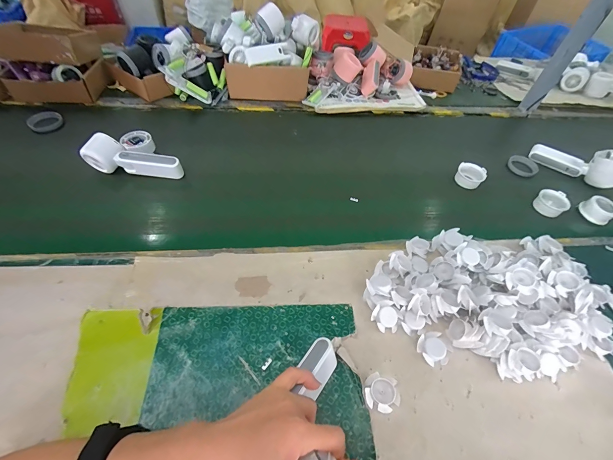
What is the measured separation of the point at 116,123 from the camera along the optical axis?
2.211ft

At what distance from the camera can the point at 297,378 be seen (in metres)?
0.294

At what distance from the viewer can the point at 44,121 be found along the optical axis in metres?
0.619

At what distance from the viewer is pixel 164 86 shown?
0.681 metres

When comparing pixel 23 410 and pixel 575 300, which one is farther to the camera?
pixel 575 300

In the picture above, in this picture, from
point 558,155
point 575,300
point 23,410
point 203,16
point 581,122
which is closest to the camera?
point 23,410

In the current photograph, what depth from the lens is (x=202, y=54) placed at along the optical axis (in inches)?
26.87

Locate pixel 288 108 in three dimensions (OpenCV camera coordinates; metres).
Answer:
(-0.044, -0.299, 0.722)

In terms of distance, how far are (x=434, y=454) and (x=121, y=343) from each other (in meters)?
0.379

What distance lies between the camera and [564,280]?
0.417 metres

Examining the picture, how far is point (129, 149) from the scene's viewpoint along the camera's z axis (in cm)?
53.7

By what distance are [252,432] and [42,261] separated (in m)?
0.393

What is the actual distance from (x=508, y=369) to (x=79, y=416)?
491mm

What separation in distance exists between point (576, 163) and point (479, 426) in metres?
0.610

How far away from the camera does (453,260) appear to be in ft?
1.411

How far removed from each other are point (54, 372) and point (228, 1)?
2.411 m

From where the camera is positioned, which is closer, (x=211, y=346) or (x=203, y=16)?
(x=211, y=346)

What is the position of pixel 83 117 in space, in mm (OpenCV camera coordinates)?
(-492, -247, 648)

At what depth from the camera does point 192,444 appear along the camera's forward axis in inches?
8.75

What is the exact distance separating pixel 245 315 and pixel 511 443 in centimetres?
33.9

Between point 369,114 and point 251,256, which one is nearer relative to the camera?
point 251,256

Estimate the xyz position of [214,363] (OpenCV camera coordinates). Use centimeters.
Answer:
(-11.0, 16.0, 35.2)

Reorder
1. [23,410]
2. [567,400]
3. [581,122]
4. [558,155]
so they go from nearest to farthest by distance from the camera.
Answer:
1. [23,410]
2. [567,400]
3. [558,155]
4. [581,122]
